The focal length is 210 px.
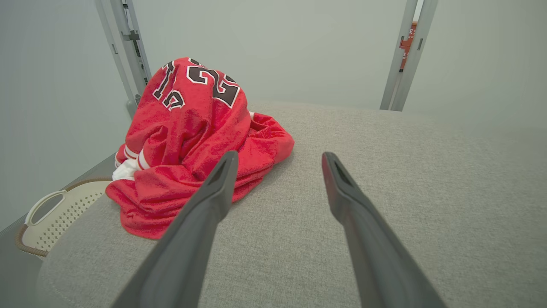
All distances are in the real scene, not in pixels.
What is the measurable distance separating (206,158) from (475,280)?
281 mm

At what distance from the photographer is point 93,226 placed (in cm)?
23.5

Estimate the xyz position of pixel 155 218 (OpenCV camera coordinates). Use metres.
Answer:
(-0.127, 0.077, 0.222)

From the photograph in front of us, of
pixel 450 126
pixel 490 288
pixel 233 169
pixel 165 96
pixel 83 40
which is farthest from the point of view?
pixel 83 40

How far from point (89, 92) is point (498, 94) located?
1.428 m

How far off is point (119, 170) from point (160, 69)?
0.490 feet

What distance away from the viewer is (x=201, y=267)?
67 millimetres

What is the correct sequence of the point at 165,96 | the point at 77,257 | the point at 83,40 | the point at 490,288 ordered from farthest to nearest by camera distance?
the point at 83,40 > the point at 165,96 > the point at 77,257 > the point at 490,288

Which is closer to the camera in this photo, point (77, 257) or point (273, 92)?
point (77, 257)

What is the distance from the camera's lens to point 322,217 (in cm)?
23.1

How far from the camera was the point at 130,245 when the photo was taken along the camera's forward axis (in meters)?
0.212

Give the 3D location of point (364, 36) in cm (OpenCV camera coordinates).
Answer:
(30.2, -36.9, 68.6)

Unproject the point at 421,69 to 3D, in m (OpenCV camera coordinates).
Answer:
(0.500, -0.263, 0.691)

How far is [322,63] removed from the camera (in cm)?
75.8

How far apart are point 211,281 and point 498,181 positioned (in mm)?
370

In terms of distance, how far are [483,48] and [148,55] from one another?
1.225 m

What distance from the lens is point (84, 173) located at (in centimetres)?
75.7

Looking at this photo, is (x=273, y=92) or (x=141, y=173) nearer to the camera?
(x=141, y=173)

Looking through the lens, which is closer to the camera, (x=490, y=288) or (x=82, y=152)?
(x=490, y=288)

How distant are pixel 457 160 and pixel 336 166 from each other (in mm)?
319

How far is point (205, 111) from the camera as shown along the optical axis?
0.804ft

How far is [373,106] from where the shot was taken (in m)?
0.799

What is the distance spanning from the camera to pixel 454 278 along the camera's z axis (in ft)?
0.585
